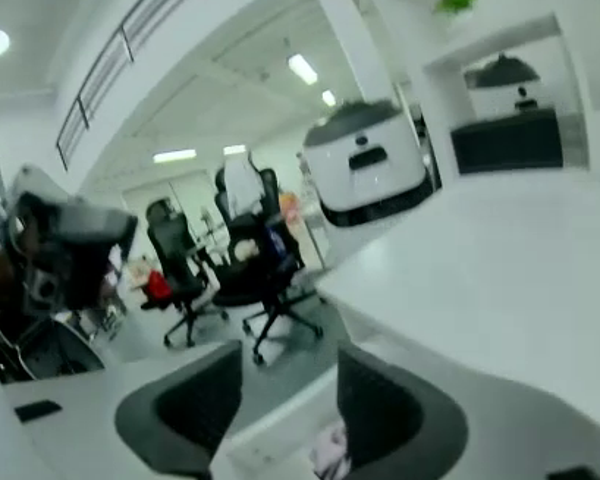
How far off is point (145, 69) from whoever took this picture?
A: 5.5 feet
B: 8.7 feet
A
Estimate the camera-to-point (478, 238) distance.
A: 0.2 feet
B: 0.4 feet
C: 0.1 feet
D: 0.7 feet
D
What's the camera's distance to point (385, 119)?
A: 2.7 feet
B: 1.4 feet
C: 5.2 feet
A
